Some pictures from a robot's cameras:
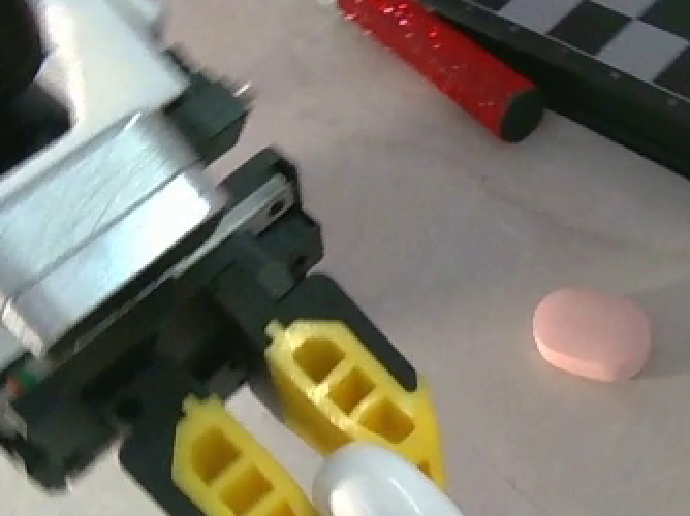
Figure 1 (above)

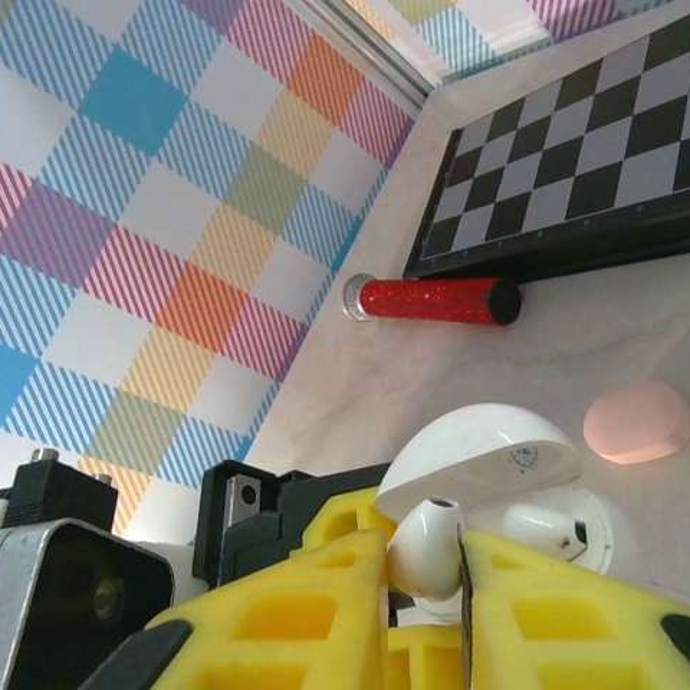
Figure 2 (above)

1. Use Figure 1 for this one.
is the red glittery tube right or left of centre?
right
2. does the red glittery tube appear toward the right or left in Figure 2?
right
